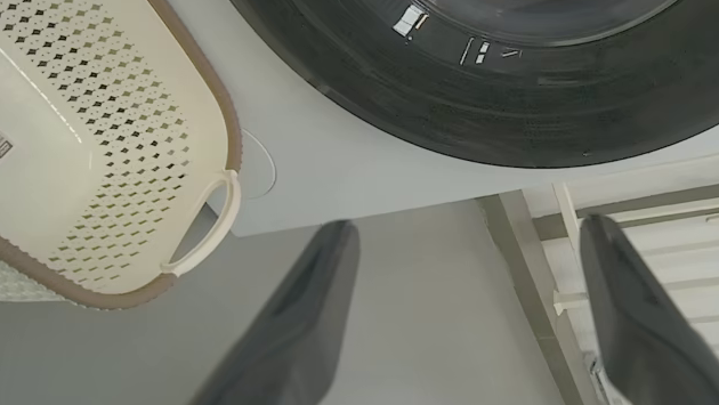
[request] Ranking point <79, 75> and point <348, 50> by distance from the camera, which comes out farther?
[reply] point <79, 75>
[request] Ranking point <106, 134> and point <107, 272> by distance from the camera, which comes out farther?
[reply] point <106, 134>
[request] Ranking point <580, 113> and point <75, 156> by distance from the camera, which comes out farther?
[reply] point <75, 156>
[request] From this vantage point, how far off is point <219, 74>?
[reply] 52.5 cm
[request] Please estimate how far point <107, 272> lies from point <348, 50>.
[reply] 24.4 cm
[request] What's the straight distance from point <106, 134> over to point <75, 156>?
[reply] 3.2 cm
